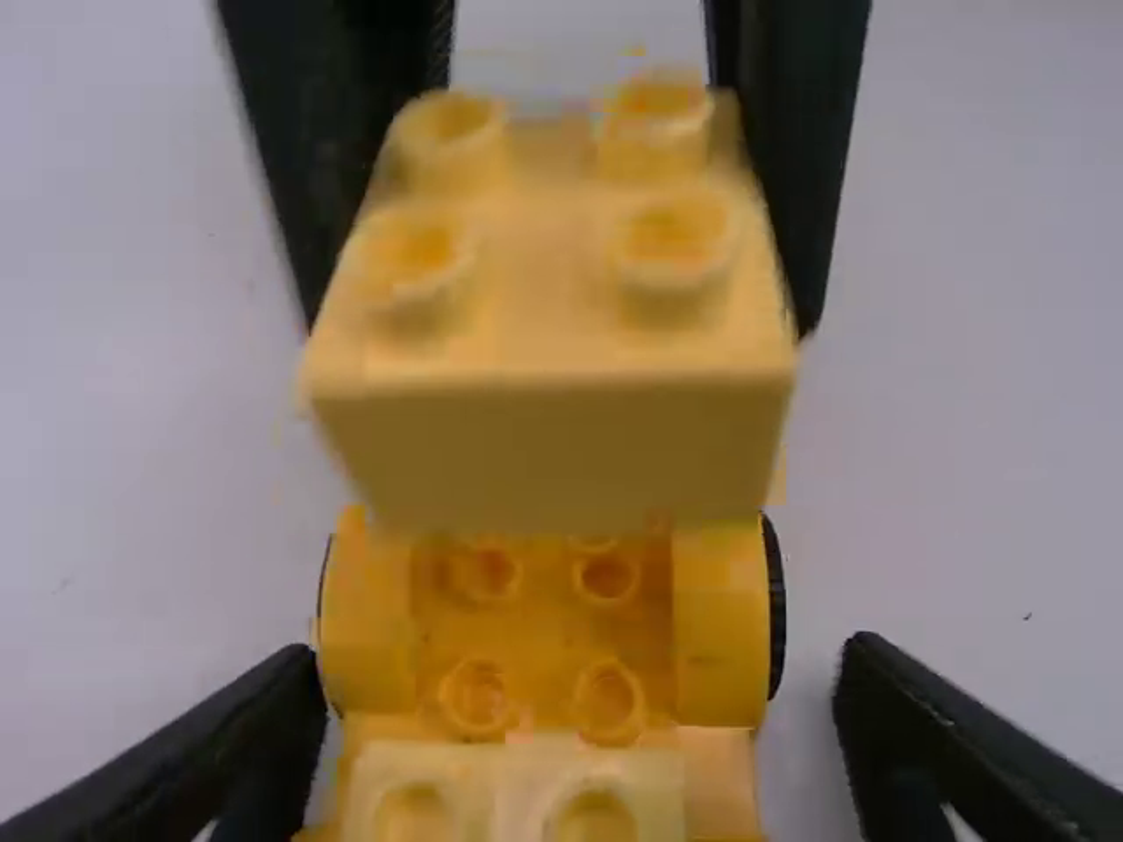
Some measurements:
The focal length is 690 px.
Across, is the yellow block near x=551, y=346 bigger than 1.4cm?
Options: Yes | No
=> Yes
